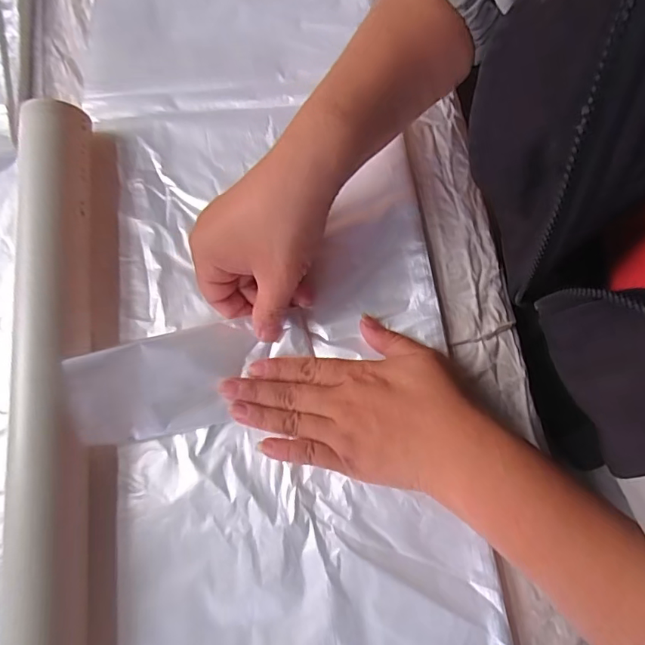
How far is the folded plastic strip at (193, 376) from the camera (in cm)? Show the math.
Edge pixels: (68, 408), (311, 352)
Actual span: about 15.2 cm
Span in the image = sqrt((311 - 68)^2 + (408 - 352)^2) = 249 px
Focal length: about 500 px
Depth = focal length * actual span / span in the image = 500 * 15.2 / 249 = 30.5 cm
